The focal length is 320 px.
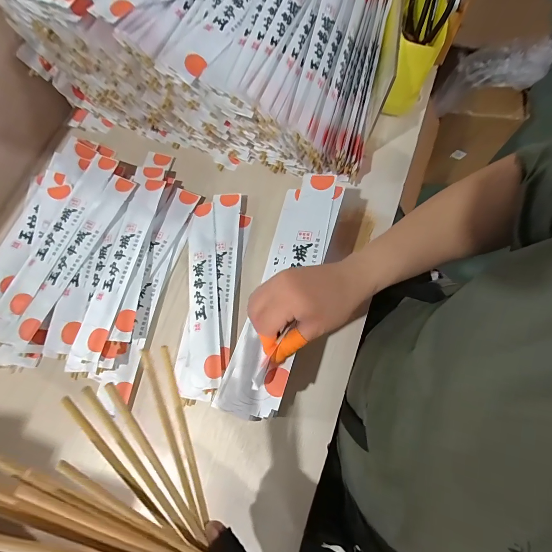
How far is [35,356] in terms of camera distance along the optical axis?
449 millimetres

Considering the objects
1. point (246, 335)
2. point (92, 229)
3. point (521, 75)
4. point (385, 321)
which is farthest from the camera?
point (521, 75)

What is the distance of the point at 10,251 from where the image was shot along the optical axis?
0.472 m

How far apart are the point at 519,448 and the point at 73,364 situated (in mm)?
468

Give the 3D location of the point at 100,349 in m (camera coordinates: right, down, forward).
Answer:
(-0.225, 0.096, 0.410)

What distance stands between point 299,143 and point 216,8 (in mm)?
208

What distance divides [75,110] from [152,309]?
1.248 ft

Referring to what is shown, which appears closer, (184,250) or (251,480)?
(251,480)

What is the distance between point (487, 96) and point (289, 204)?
2.360 feet

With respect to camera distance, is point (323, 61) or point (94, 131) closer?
point (323, 61)

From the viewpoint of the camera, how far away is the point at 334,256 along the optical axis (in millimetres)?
455

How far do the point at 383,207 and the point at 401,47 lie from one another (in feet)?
0.658

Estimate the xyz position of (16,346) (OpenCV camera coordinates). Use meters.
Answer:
(-0.354, 0.098, 0.437)

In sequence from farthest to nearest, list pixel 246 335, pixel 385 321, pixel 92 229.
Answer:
pixel 92 229 > pixel 385 321 > pixel 246 335

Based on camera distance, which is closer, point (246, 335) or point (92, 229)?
point (246, 335)

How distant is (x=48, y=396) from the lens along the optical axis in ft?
1.413

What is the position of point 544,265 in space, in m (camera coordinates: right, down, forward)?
(0.189, -0.007, 0.219)

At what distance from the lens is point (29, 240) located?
0.481m

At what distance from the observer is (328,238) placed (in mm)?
387

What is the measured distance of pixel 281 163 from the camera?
19.73 inches

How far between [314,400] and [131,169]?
46.9cm

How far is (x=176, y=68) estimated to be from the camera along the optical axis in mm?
425

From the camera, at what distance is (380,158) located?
1.663ft
